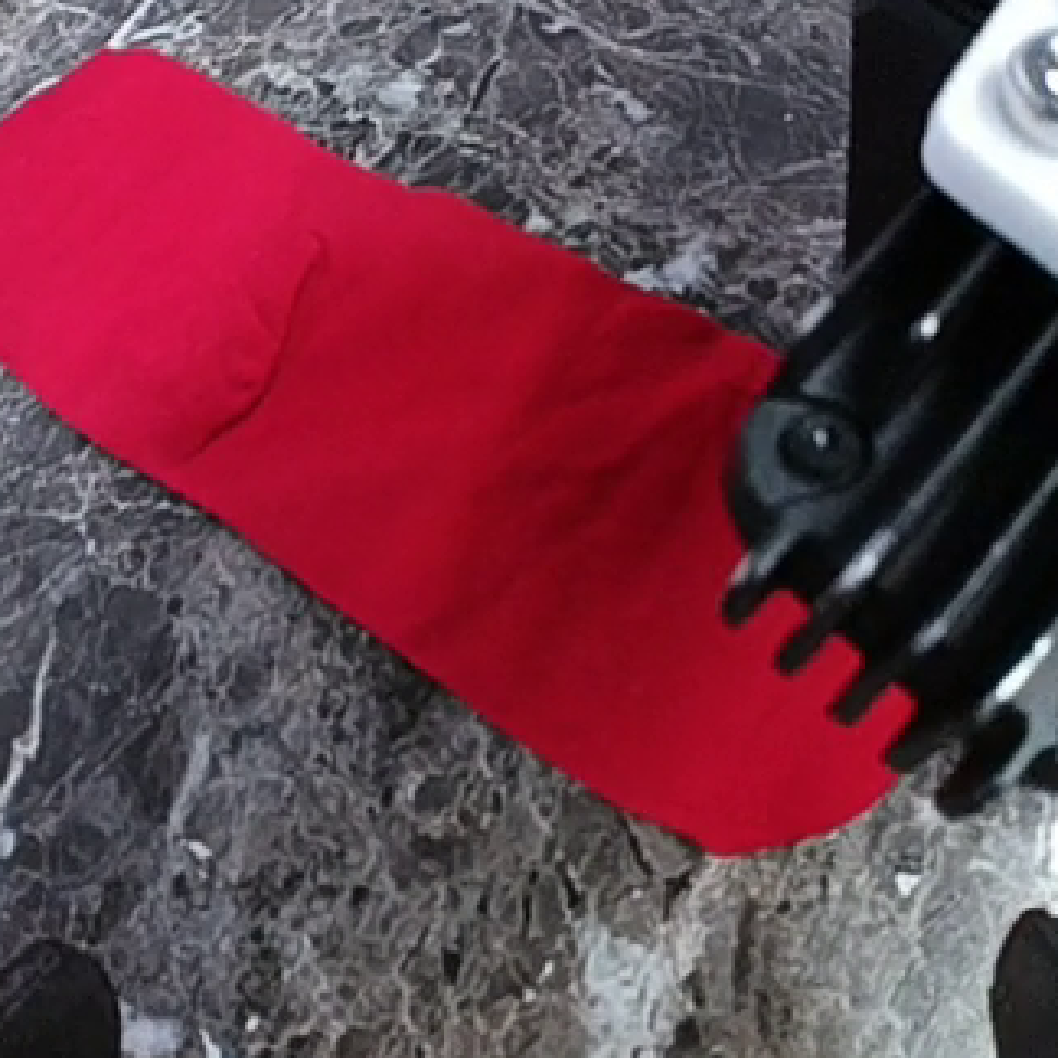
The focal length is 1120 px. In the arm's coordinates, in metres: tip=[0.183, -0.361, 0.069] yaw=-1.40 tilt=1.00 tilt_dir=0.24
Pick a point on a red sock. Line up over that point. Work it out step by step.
Red sock: pixel (468, 432)
Where the gripper would land: (597, 1018)
Gap right in the picture ≈ -0.019 m
Gap up in the picture ≈ 0.096 m
Picture right, in the arm's axes = (cos(yaw), sin(yaw)) = (cos(-1.40), sin(-1.40)) = (0.170, -0.985)
Picture up, in the arm's axes = (-sin(yaw), cos(yaw)) = (0.985, 0.170)
Move = gap right × picture right + gap up × picture up = -0.019 × (0.170, -0.985) + 0.096 × (0.985, 0.170) = (0.091, 0.035) m
Target = tip + move = (0.183, -0.361) + (0.091, 0.035) = (0.274, -0.326) m
Distance to move = √(0.091² + 0.035²) = 0.097 m
Already lined up (within 0.02 m)? 0.097 ≥ 0.02, so no
